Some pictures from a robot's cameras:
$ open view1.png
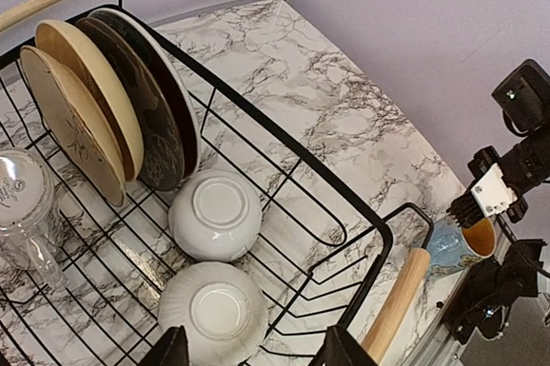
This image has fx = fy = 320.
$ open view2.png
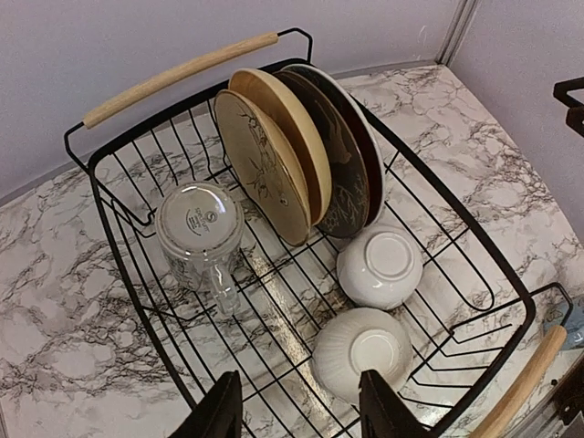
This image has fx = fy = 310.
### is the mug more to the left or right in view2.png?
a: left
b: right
a

